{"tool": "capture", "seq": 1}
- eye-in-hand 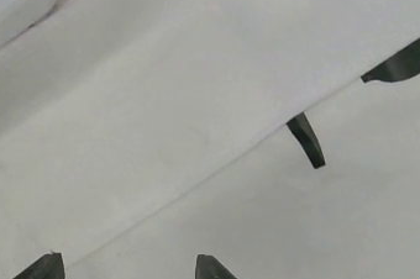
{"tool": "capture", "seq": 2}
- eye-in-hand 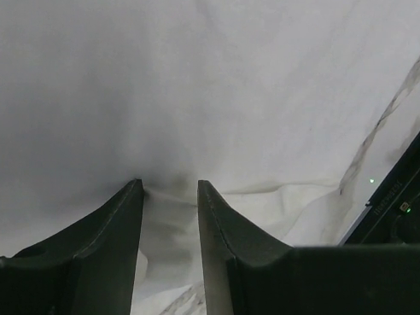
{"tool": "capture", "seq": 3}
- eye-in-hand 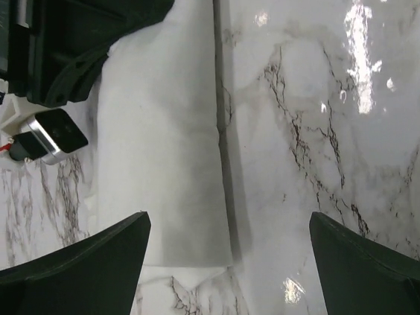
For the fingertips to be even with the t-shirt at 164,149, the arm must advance 4.3 cm.
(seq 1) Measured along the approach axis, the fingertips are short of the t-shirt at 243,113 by 12.8 cm.
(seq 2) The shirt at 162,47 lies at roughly 11.8 cm from the camera.
